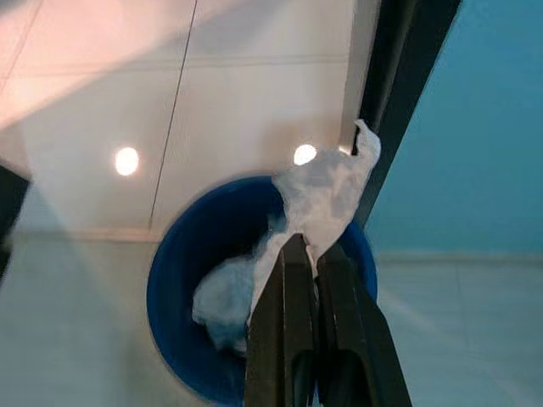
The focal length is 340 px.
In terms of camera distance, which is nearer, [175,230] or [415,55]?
[415,55]

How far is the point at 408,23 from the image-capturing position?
0.199 m

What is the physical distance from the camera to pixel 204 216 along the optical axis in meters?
0.486

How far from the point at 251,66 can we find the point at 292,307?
3.034 feet

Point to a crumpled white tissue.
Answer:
(329, 192)

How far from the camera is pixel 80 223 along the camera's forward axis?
0.811m

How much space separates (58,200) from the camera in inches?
32.87

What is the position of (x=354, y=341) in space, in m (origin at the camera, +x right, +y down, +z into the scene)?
(0.016, 0.028, 0.067)

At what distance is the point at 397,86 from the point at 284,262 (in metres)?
0.204

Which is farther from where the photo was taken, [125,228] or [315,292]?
[125,228]

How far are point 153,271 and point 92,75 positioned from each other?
78.3 centimetres

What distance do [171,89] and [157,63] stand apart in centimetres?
10.9

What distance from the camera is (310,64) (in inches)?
35.00

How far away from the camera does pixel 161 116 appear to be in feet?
2.921

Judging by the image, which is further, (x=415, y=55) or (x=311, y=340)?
(x=415, y=55)

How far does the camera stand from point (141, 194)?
81.9 centimetres

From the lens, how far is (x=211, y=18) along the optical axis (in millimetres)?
1005

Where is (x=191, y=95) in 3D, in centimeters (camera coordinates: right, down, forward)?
(-21.1, -27.2, 90.5)
